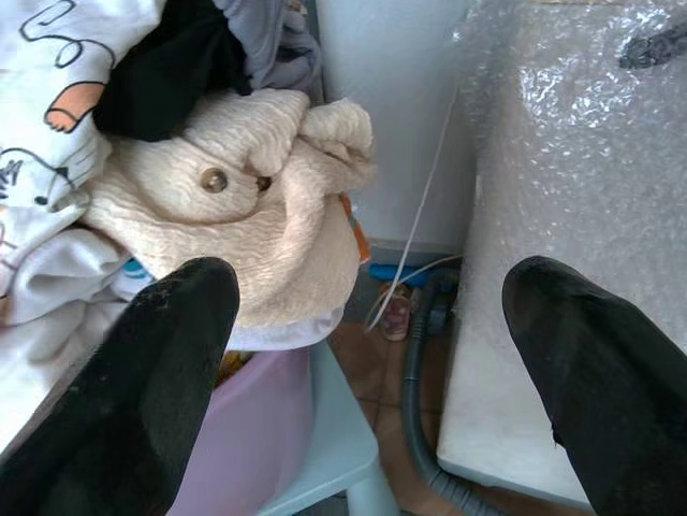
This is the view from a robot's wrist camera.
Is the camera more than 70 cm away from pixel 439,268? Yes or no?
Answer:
yes
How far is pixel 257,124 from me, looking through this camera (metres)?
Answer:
0.235 m
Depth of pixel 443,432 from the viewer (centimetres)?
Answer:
66.0 cm
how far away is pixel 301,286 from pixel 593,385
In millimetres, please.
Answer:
205 mm
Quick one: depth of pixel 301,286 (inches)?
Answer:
10.4 in
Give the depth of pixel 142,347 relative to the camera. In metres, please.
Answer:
0.063 m
